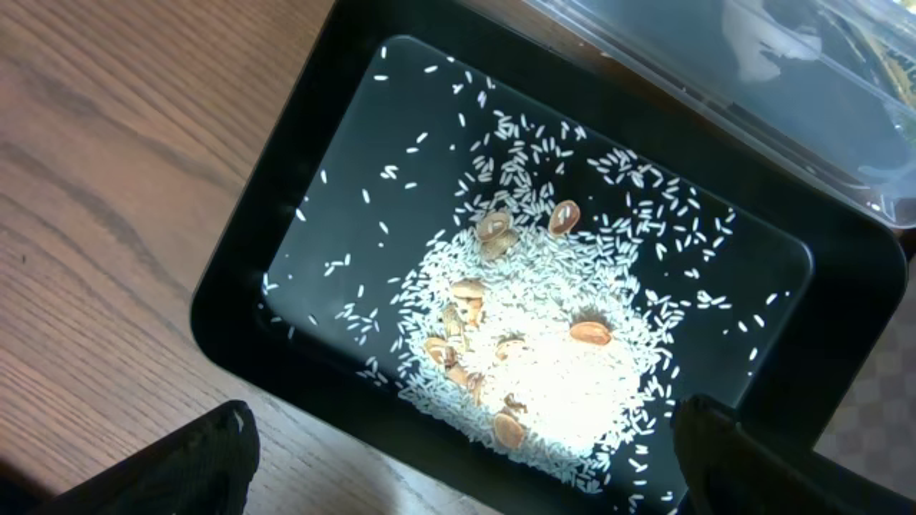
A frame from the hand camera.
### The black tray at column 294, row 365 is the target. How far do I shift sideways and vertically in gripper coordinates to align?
Left by 0.083 m; down by 0.078 m.

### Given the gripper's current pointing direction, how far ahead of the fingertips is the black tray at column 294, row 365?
0.114 m.

